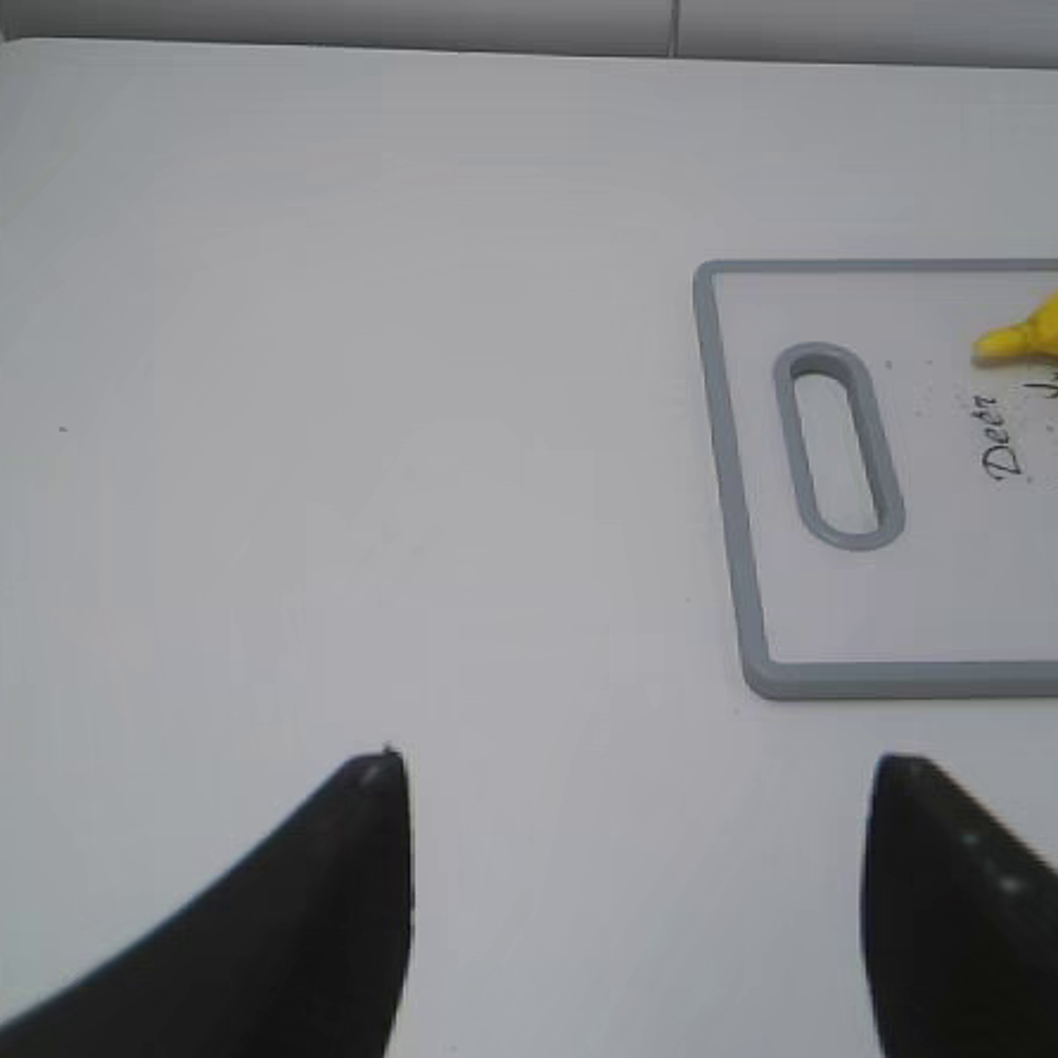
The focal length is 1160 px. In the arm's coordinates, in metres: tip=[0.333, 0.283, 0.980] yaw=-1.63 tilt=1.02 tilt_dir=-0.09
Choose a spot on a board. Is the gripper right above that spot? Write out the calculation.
Board: pixel (734, 511)
Where the gripper would land: below the picture
Gap right in the picture: about 0.052 m
Gap up in the picture: about 0.232 m
Picture right, in the arm's axes = (cos(yaw), sin(yaw)) = (cos(-1.63), sin(-1.63)) = (-0.059, -0.998)
Picture up, in the arm's axes = (-sin(yaw), cos(yaw)) = (0.998, -0.059)
Move = gap right * picture right + gap up * picture up = 0.052 * (-0.059, -0.998) + 0.232 * (0.998, -0.059) = (0.228, -0.066) m
New position = tip + move = (0.333, 0.283) + (0.228, -0.066) = (0.561, 0.217) m
Length of the move = sqrt(0.228^2 + (-0.066)^2) = 0.237 m
Lined up (within 0.02 m)? 0.237 >= 0.02, so no
